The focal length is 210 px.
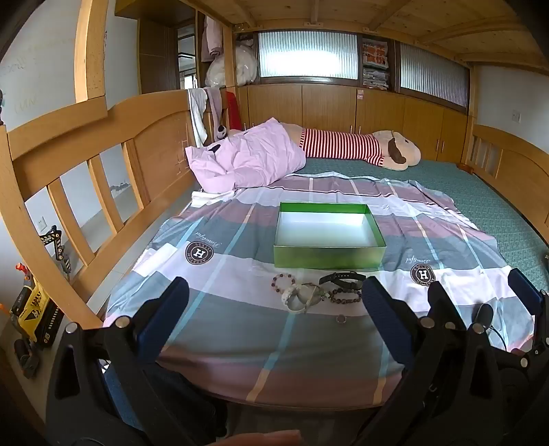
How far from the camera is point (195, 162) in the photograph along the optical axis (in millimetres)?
821

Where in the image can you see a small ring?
(340, 319)

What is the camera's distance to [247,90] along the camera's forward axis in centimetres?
129.3

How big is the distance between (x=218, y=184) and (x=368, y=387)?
0.786 meters

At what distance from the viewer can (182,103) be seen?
0.730m

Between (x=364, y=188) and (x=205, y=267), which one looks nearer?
(x=205, y=267)

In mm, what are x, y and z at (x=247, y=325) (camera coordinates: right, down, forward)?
(-53, 216, 384)

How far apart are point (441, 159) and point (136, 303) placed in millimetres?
2070

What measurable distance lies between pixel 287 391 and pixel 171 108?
3.023 ft

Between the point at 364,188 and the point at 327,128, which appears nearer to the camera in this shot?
the point at 364,188

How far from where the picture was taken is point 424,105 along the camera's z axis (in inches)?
44.25

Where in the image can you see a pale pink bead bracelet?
(282, 281)

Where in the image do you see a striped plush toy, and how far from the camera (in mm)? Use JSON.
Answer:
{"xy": [360, 147], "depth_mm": 1177}

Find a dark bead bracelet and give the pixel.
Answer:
(345, 296)

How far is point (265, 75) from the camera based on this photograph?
128.3 centimetres

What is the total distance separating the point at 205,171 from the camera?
0.818 meters

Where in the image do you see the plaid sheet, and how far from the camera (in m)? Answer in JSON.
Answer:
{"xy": [240, 329], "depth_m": 0.374}

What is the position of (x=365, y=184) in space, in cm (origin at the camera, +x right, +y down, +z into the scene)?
(42.4, -15.8, 91.1)

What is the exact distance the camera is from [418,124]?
121.4 cm

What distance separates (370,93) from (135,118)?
4.638 feet

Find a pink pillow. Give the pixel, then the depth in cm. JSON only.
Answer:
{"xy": [250, 158], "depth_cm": 89.5}

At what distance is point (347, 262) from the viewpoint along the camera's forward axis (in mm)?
489

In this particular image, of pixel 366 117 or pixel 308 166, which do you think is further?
pixel 366 117
